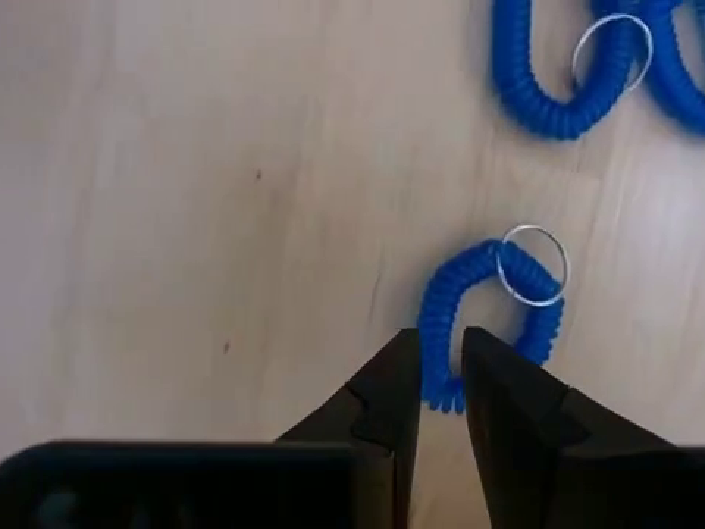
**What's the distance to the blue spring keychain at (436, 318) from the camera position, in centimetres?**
13.2 centimetres

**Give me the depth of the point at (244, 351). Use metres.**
0.133 metres

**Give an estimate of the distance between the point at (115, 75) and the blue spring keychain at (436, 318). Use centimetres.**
10.1 centimetres

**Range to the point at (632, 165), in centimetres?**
14.5 centimetres

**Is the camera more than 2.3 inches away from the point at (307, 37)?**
yes

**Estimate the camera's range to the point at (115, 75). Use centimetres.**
12.0 centimetres

